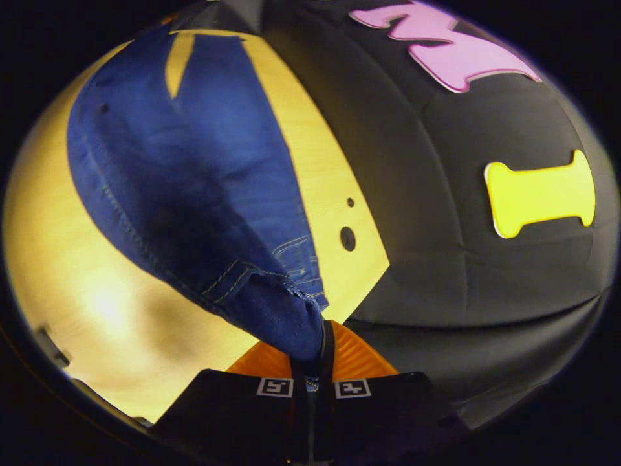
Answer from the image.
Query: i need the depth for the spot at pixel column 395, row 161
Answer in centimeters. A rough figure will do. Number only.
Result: 34
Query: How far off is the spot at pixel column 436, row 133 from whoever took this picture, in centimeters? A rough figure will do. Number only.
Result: 25
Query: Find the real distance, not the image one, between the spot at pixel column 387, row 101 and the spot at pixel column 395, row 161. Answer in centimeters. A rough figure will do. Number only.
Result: 13
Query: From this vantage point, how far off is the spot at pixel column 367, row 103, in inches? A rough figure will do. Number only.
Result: 12
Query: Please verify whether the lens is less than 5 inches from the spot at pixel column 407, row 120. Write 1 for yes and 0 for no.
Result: 0
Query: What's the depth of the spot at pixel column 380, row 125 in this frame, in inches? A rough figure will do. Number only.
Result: 13
